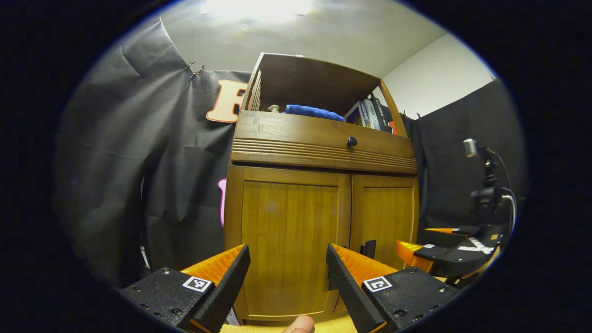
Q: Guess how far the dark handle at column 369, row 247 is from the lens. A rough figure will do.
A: The camera is 0.28 m from the dark handle at column 369, row 247.
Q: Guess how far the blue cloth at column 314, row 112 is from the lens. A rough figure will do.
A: The camera is 0.41 m from the blue cloth at column 314, row 112.
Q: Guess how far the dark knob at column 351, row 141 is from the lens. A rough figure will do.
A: The camera is 0.35 m from the dark knob at column 351, row 141.
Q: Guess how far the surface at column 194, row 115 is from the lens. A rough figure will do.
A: The camera is 0.65 m from the surface at column 194, row 115.
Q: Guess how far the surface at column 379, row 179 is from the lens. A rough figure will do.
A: The camera is 0.37 m from the surface at column 379, row 179.
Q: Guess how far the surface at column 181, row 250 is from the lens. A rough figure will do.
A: The camera is 0.44 m from the surface at column 181, row 250.
